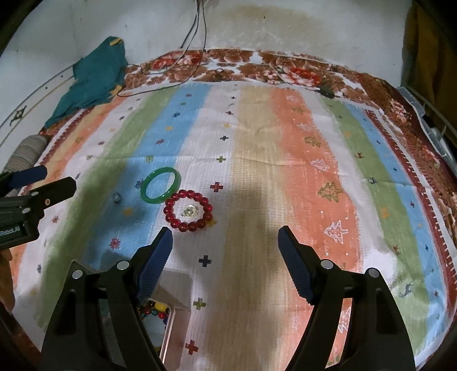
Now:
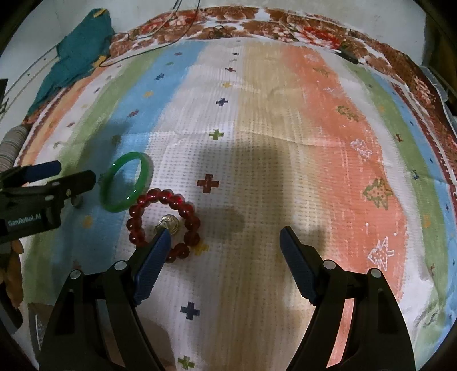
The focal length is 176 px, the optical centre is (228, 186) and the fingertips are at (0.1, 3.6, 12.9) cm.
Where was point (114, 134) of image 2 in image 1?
[148, 155]
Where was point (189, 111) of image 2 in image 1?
[202, 144]
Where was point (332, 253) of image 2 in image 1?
[294, 226]
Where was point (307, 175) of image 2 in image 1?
[277, 182]
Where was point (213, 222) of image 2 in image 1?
[219, 207]
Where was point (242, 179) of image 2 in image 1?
[237, 184]
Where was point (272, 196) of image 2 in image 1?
[255, 193]
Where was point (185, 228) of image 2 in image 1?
[203, 211]
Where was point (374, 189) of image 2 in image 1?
[326, 189]
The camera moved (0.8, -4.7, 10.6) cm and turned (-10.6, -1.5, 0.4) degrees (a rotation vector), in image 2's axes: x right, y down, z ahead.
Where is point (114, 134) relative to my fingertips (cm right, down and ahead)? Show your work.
In image 1: (148, 155)
Lens distortion: too large to triangulate
Depth ≈ 21.1 cm
Right of the camera ≈ -16.6 cm
Down from the camera ≈ -7.6 cm
From the fingertips = (right, down, depth) - fingertips = (-16.6, -7.6, 21.1) - (0.1, 3.6, 12.9) = (-16.7, -11.2, 8.2) cm
Would closing now pinch that exact spot? no
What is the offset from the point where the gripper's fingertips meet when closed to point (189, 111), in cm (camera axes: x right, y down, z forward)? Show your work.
In image 1: (202, 144)
Lens distortion: too large to triangulate
Depth ≈ 21.2 cm
Right of the camera ≈ -5.0 cm
Down from the camera ≈ -9.9 cm
From the fingertips = (right, down, depth) - fingertips = (-5.0, -9.9, 21.2) - (0.1, 3.6, 12.9) = (-5.1, -13.5, 8.3) cm
Would closing now pinch that exact spot? no
